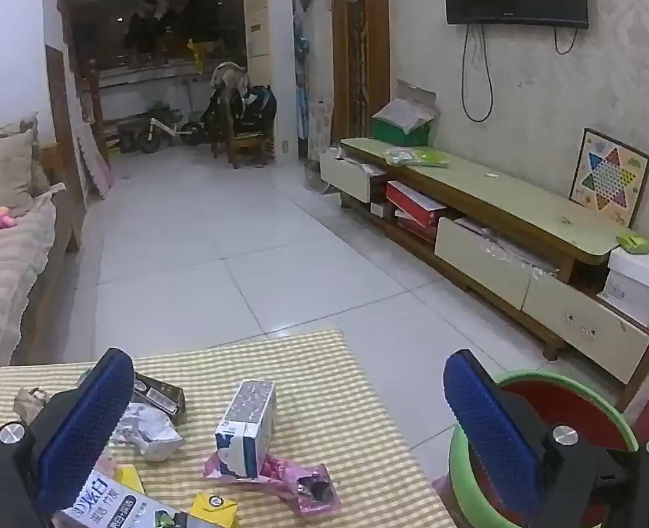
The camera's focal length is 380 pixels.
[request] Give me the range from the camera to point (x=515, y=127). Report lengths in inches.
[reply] ~56.7 in
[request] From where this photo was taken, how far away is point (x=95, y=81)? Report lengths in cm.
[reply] ~284.9 cm
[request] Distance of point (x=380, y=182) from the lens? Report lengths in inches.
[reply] ~68.4 in
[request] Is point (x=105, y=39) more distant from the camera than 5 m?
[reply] No
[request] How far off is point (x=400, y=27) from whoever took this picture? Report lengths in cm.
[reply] ~187.6 cm
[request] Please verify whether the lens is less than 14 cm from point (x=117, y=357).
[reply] Yes
